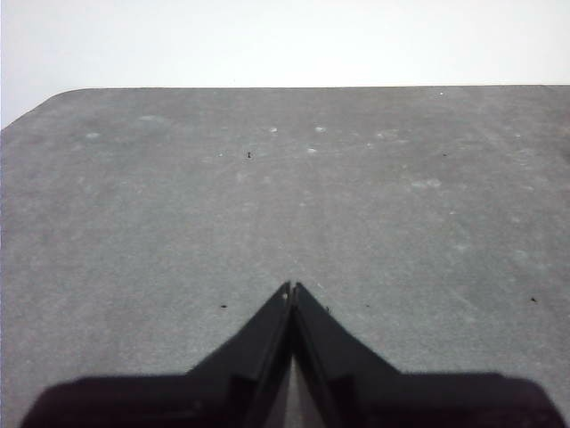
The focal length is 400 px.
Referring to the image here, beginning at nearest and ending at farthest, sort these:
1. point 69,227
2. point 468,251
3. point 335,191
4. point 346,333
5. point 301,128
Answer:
1. point 346,333
2. point 468,251
3. point 69,227
4. point 335,191
5. point 301,128

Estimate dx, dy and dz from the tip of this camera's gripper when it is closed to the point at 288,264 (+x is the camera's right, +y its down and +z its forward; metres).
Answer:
(-0.003, 0.012, 0.182)

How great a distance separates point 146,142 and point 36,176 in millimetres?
127

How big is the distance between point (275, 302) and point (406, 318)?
0.182m

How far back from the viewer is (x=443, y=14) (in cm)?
65.6

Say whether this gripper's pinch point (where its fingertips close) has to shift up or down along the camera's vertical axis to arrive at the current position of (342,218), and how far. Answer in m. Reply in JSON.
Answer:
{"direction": "up", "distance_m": 0.023}

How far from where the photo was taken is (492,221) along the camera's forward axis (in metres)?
0.366

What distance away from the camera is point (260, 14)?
64.8 cm

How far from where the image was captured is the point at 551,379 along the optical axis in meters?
0.233

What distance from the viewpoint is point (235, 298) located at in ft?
0.932

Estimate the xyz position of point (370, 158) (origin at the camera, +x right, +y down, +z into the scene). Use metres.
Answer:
(0.092, -0.066, 0.475)

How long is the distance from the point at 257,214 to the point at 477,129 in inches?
13.80

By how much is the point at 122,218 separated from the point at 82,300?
0.333ft

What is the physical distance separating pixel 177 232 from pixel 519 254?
28.3 cm

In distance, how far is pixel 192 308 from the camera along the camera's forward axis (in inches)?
10.85

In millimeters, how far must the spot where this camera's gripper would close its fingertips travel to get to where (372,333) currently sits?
145

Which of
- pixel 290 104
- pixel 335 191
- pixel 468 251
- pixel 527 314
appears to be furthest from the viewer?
pixel 290 104

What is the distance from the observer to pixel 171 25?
2.138 feet

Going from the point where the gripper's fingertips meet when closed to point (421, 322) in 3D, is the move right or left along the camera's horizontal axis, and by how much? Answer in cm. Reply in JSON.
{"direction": "right", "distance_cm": 8.6}

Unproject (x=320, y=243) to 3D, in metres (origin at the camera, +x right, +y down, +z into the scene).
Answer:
(0.024, 0.024, 0.336)

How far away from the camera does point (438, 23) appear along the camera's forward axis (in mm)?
663

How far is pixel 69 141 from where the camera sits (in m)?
0.510

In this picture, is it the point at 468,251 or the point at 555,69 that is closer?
the point at 468,251

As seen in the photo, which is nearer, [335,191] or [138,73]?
[335,191]

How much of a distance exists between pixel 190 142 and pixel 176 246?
21.4cm

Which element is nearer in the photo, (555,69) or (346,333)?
(346,333)

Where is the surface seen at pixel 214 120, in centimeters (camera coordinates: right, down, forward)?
(-10.9, -13.3, 57.2)
